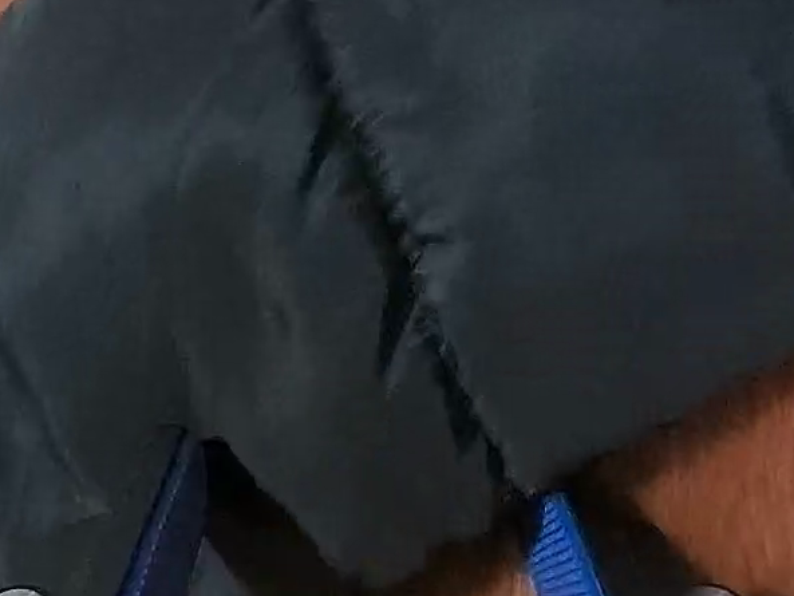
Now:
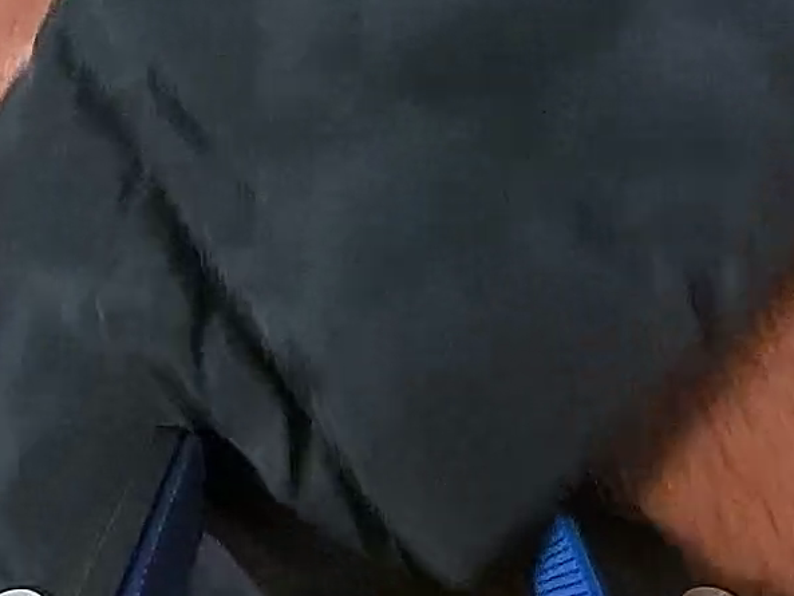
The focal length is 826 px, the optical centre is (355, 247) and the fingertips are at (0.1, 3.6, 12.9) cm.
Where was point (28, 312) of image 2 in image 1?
[113, 101]
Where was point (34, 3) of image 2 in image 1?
out of view
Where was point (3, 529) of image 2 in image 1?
[24, 330]
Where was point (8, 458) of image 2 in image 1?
[46, 256]
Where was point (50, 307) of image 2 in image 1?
[139, 101]
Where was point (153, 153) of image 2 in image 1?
out of view
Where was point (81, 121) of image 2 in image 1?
out of view
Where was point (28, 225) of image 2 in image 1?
[140, 7]
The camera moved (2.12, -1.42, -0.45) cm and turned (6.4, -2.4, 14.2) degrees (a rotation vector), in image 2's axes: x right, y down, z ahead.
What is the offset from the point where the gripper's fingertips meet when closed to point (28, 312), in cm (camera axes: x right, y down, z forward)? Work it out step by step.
In image 1: (113, 101)
Lens distortion: too large to triangulate
Estimated depth ≈ 14.2 cm
Right of the camera ≈ -6.0 cm
Down from the camera ≈ 1.2 cm
From the fingertips = (right, down, depth) - fingertips = (-6.0, 1.2, 14.2) - (0.1, 3.6, 12.9) = (-6.1, -2.4, 1.3) cm
Between the fingers? no
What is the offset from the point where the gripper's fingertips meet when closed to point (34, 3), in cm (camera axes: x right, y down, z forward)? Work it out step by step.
In image 1: out of view, so can't triangulate
Estimated depth ≈ 23.7 cm
Right of the camera ≈ -10.1 cm
Down from the camera ≈ -7.6 cm
From the fingertips = (right, down, depth) - fingertips = (-10.1, -7.6, 23.7) - (0.1, 3.6, 12.9) = (-10.2, -11.2, 10.8) cm
Between the fingers? no
